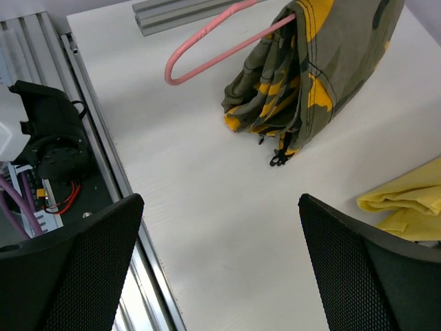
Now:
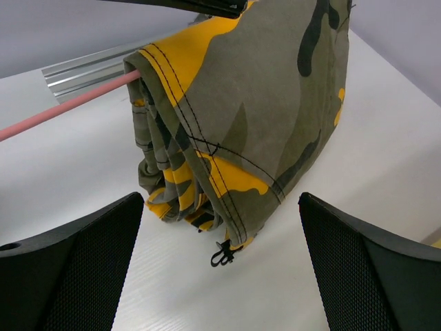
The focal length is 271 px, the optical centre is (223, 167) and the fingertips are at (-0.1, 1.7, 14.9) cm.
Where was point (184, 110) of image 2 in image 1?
[313, 45]
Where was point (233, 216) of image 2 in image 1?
[310, 122]
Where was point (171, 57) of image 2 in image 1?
[315, 8]
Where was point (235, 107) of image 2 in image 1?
[336, 46]
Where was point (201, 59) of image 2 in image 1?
[328, 11]
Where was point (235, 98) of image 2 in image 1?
[337, 40]
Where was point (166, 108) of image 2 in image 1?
[303, 42]
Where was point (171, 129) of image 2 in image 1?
[301, 57]
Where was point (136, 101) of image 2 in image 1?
[268, 35]
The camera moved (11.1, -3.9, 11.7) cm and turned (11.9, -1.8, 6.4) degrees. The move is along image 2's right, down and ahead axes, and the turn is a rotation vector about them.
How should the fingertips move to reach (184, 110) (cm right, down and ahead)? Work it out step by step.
In image 1: (313, 45)
Lens distortion: small
With the camera's turn undone = (313, 45) rotated by (-11.9, 1.8, -6.4) degrees = (305, 98)
Parallax in x = 305 - 184 = 121 px
Pixels from centre = 305 - 223 = 82 px
Depth = (focal length · move right - pixels from centre · move ahead) / parallax = (271 · 11.1 - 82 · 11.7) / 121 = (3008.1 - 959.4) / 121 = 2048.7 / 121 = 16.9 cm
Right of the camera = (x - centre x) · depth / focal length = (184 - 223) · 16.9 / 271 = -2.4 cm
Down from the camera = (y - centre y) · depth / focal length = (110 - 167) · 16.9 / 271 = -3.6 cm
From the fingertips = (right, down, depth) - fingertips = (-2.4, -3.6, 16.9) - (-0.1, 1.7, 14.9) = (-2.3, -5.3, 2.0) cm
Between the fingers? no
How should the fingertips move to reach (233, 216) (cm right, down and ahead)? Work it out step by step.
In image 1: (310, 122)
Lens distortion: small
With the camera's turn undone = (310, 122) rotated by (-11.9, 1.8, -6.4) degrees = (316, 169)
Parallax in x = 316 - 233 = 83 px
Pixels from centre = 316 - 223 = 93 px
Depth = (focal length · move right - pixels from centre · move ahead) / parallax = (271 · 11.1 - 93 · 11.7) / 83 = (3008.1 - 1088.1) / 83 = 1920 / 83 = 23.1 cm
Right of the camera = (x - centre x) · depth / focal length = (233 - 223) · 23.1 / 271 = 0.9 cm
Down from the camera = (y - centre y) · depth / focal length = (216 - 167) · 23.1 / 271 = 4.2 cm
From the fingertips = (right, down, depth) - fingertips = (0.9, 4.2, 23.1) - (-0.1, 1.7, 14.9) = (1.0, 2.5, 8.2) cm
Between the fingers? no
